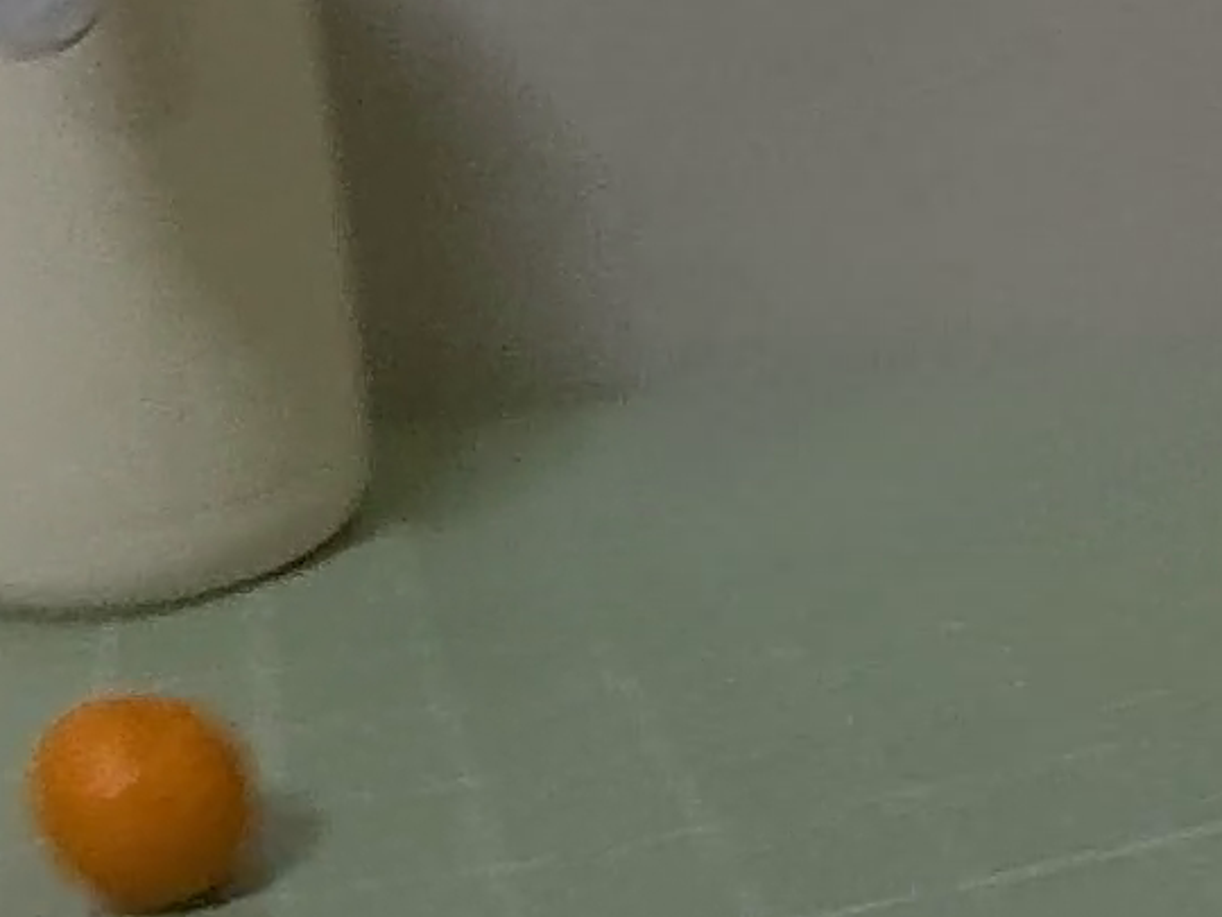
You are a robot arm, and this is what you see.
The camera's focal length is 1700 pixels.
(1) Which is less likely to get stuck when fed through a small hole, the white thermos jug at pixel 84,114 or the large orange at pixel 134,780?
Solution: The large orange.
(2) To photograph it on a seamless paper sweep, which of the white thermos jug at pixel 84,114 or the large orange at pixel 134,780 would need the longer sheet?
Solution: The white thermos jug.
